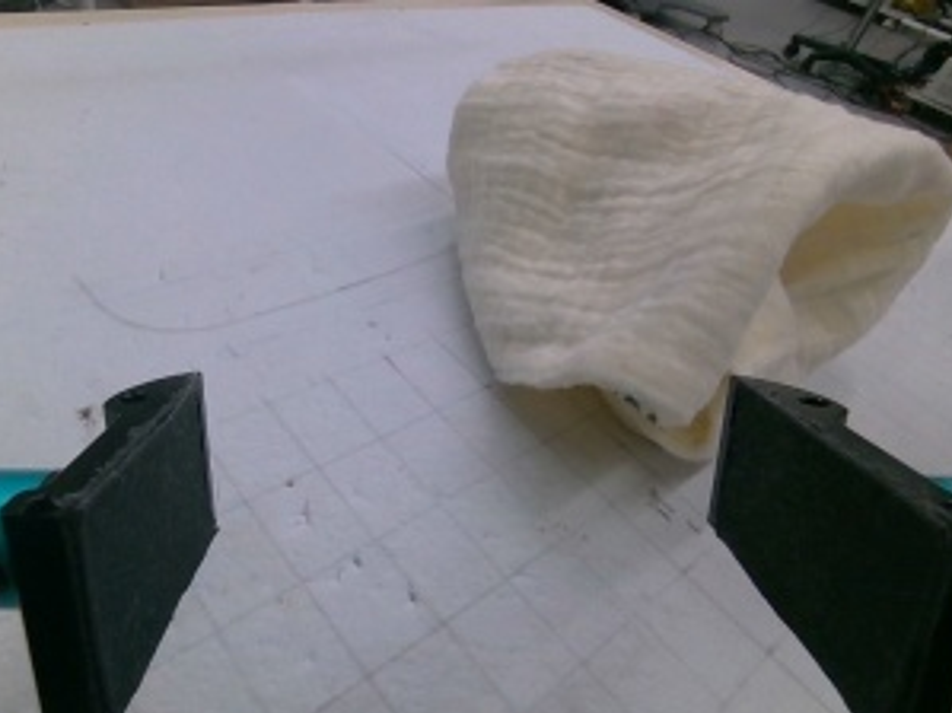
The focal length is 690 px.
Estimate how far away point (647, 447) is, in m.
0.196
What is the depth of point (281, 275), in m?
0.222
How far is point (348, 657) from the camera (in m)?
0.137
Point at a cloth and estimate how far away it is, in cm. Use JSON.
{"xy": [702, 221], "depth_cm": 18.0}
